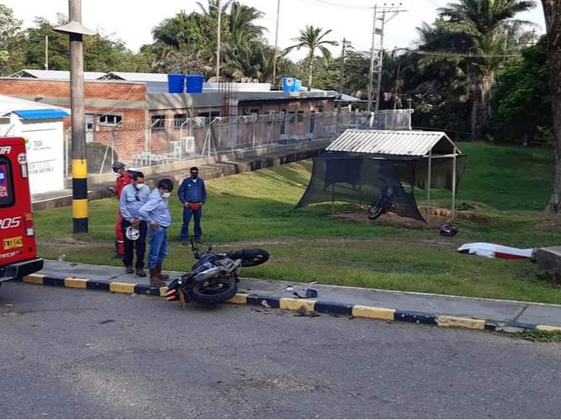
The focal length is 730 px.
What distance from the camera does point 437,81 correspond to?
67956 mm

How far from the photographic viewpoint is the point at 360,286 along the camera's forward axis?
10.5 meters

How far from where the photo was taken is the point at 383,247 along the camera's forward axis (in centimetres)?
1406

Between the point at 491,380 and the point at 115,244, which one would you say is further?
the point at 115,244

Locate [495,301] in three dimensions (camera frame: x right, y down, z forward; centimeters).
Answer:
(281, 120, 963)

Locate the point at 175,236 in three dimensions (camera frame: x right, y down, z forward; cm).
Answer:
(-227, 57, 1568)

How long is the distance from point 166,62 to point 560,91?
184ft

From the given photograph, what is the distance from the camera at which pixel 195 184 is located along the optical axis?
1478cm

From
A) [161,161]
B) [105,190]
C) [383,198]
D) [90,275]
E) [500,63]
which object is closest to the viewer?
[90,275]

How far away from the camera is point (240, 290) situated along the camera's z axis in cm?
1039

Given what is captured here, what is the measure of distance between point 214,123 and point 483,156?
19160 mm

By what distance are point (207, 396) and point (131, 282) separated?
4.96 m

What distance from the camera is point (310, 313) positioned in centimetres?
950

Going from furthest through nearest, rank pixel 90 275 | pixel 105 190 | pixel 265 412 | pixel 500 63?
pixel 500 63 > pixel 105 190 > pixel 90 275 > pixel 265 412

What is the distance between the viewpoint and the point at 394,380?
685 cm

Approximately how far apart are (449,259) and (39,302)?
6.65m

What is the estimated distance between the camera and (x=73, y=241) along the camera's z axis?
14.9 m

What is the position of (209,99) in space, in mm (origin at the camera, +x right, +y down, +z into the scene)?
(-3844, -5947, 39185)

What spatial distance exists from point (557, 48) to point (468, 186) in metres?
15.3

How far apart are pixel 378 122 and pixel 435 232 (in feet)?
118

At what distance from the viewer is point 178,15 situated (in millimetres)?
75223

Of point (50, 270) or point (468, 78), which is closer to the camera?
point (50, 270)

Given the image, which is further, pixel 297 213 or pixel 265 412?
pixel 297 213
